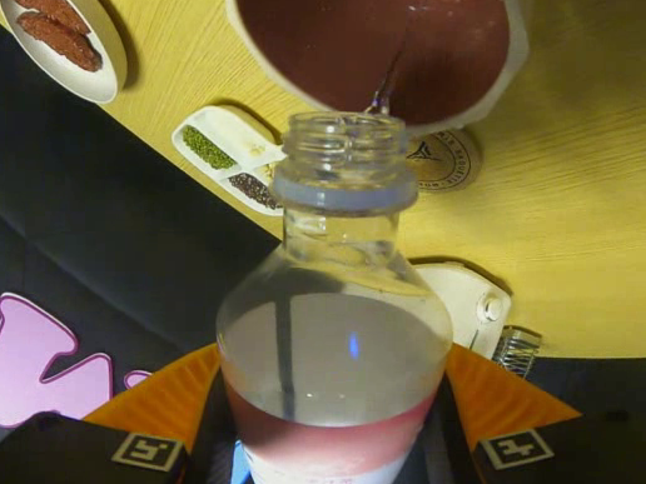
Question: Which of pixel <97, 160> or the bottle at <332, 337> is the shorter distance from the camera?
Answer: the bottle at <332, 337>

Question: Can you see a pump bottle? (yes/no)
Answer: no

Question: Find the distance between pixel <150, 214> and the camera.
Answer: 61.1 cm

